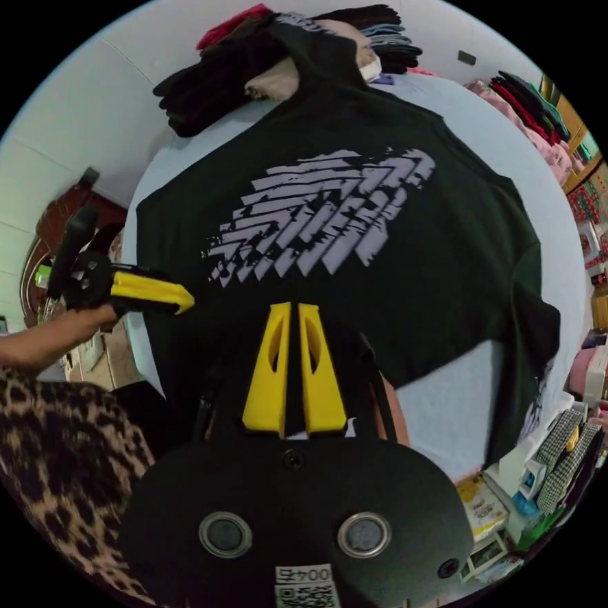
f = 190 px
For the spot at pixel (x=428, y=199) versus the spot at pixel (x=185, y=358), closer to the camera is the spot at pixel (x=428, y=199).
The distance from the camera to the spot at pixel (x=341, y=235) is twenty-four centimetres.
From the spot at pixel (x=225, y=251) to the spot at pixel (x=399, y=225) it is twenty-six centimetres.
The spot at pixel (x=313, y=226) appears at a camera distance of twenty-five centimetres.
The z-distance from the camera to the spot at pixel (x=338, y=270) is twenty-four centimetres.
